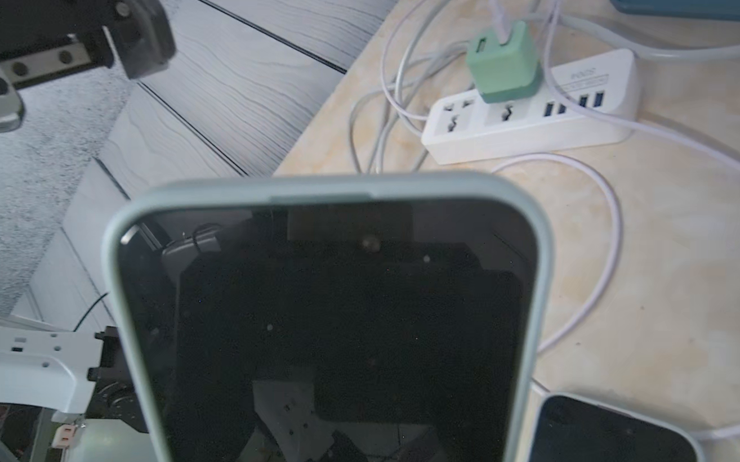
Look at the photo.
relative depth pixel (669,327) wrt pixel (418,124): -0.207 metres
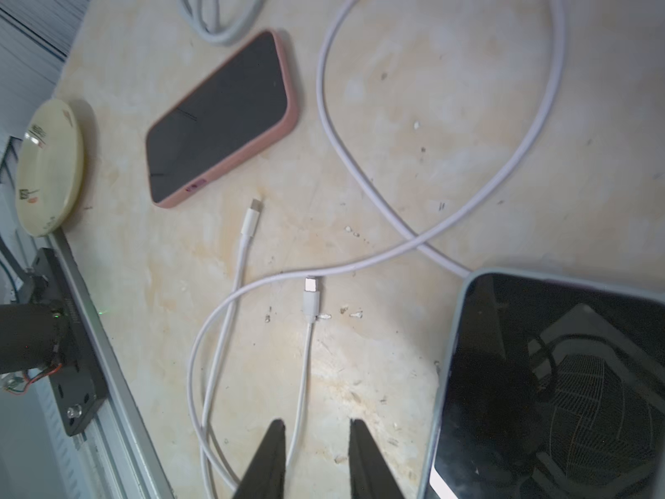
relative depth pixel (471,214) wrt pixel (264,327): -0.045 metres
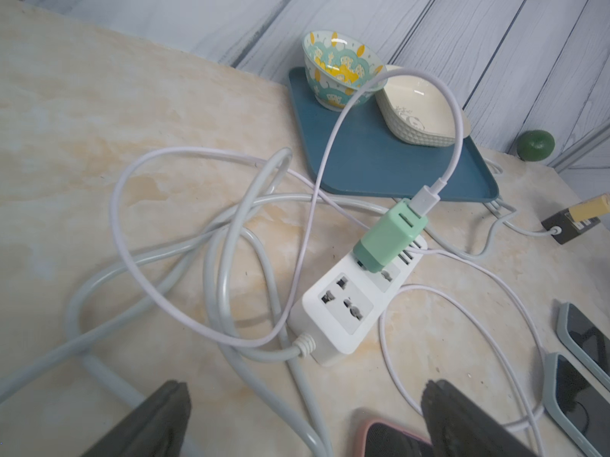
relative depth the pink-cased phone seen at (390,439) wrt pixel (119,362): 0.027 metres
